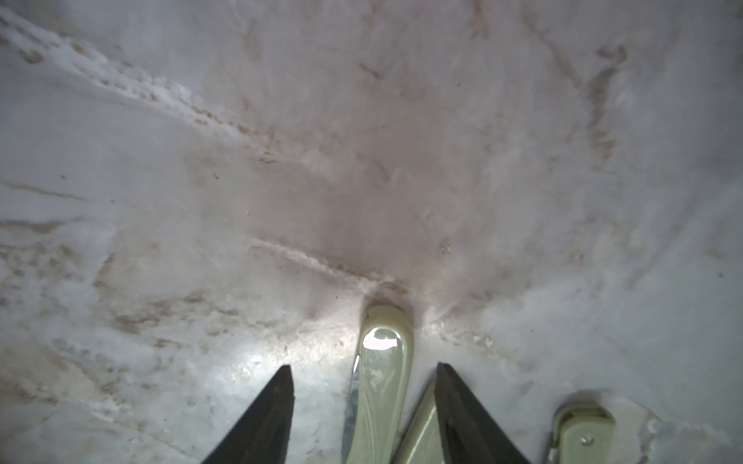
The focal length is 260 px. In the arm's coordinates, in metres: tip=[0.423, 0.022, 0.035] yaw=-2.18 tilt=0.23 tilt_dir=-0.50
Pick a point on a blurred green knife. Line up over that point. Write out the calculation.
Blurred green knife: at (381, 362)
Where the gripper would land: (369, 362)
Gap right in the picture: about 0.005 m
Gap up in the picture: about 0.000 m
Picture right, in the arm's axes = (cos(yaw), sin(yaw)) = (cos(-2.18), sin(-2.18)) = (-0.572, -0.820)
Picture up, in the arm's axes = (-sin(yaw), cos(yaw)) = (0.820, -0.572)
Move = gap right * picture right + gap up * picture up = 0.005 * (-0.572, -0.820) + 0.000 * (0.820, -0.572) = (-0.003, -0.004) m
Goal = tip + move = (0.423, 0.022) + (-0.003, -0.004) = (0.420, 0.018) m
Distance to move = sqrt((-0.003)^2 + (-0.004)^2) = 0.005 m
Lined up to begin with (within 0.02 m)? 0.005 < 0.02, so yes
